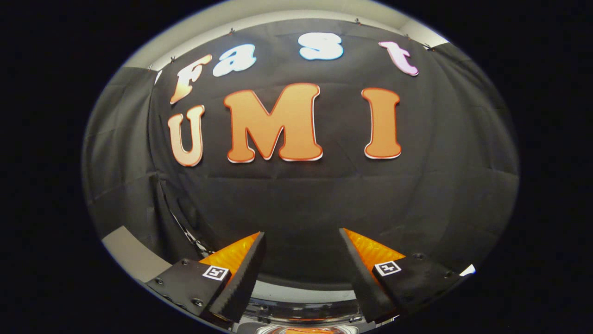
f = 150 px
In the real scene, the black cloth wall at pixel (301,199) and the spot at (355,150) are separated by 29 cm, point to point.
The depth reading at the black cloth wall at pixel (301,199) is 55 cm.
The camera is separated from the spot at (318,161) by 52 cm.
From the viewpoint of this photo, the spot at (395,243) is 55 cm away.
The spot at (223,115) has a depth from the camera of 52 cm.
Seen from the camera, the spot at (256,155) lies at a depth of 54 cm.
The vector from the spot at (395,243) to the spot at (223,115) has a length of 106 cm.
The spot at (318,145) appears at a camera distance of 51 cm.
